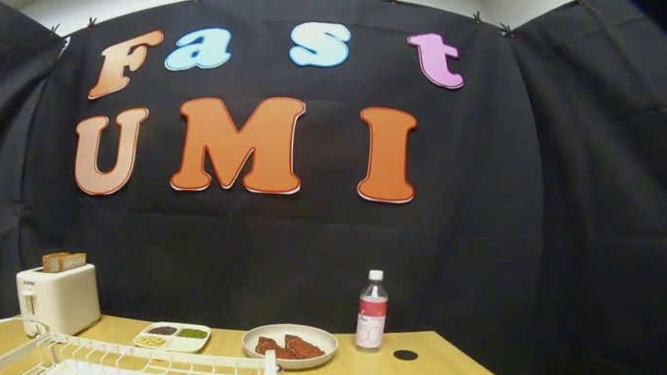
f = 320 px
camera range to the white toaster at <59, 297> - 0.415 meters
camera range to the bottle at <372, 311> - 0.570 meters
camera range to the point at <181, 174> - 0.782 meters
